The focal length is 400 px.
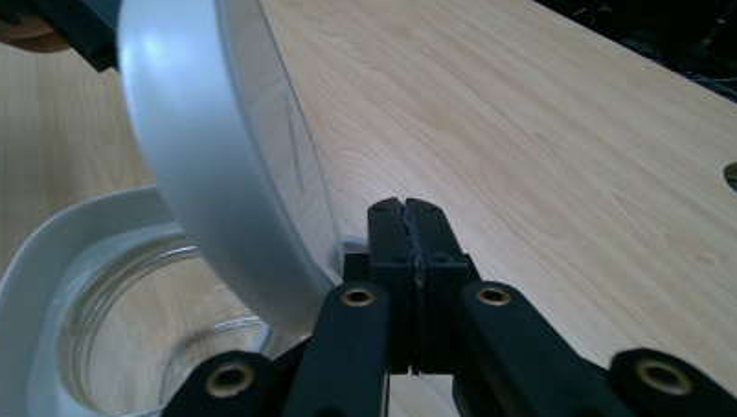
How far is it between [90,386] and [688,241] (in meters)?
0.349

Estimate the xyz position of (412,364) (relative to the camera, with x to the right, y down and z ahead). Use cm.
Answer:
(0.9, 3.2, 8.3)

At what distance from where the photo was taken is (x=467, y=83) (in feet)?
1.180

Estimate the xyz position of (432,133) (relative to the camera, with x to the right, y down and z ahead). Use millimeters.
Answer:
(51, -60, 316)

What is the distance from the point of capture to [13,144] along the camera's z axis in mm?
301

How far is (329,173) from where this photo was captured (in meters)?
0.285

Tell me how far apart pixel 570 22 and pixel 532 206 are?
0.959 feet

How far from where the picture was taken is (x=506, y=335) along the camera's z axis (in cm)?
6.1

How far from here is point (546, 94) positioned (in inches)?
13.85

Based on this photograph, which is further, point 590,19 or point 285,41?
point 590,19

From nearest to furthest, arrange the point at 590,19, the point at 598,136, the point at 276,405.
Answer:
the point at 276,405 < the point at 598,136 < the point at 590,19

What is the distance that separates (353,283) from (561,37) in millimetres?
445

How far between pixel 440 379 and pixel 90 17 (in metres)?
0.195

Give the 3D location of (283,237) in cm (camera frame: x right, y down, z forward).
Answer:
(-1.6, 0.6, 7.6)

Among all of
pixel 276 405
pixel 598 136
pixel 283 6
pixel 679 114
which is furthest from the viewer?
pixel 283 6

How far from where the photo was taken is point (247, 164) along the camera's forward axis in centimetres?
6.8

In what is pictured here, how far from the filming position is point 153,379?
196 millimetres

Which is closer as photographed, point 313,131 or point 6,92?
point 313,131

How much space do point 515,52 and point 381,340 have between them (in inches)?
16.01

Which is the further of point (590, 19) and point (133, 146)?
point (590, 19)

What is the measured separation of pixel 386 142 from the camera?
0.308m

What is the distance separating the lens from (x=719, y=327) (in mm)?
217

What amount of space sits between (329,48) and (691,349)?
14.32 inches
